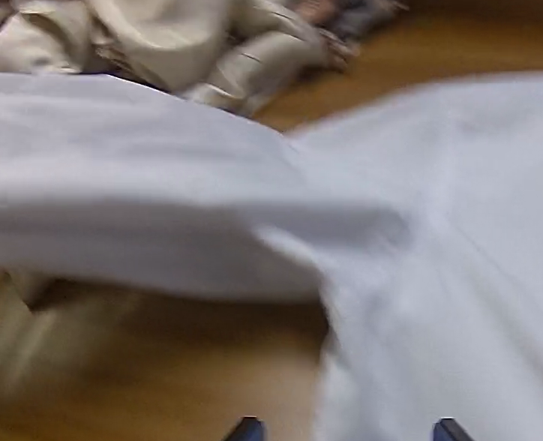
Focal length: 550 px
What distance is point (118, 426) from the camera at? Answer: 0.253 m
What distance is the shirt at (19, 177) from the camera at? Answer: 0.207 m
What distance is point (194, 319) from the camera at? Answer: 0.291 m
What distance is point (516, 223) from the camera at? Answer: 0.261 m
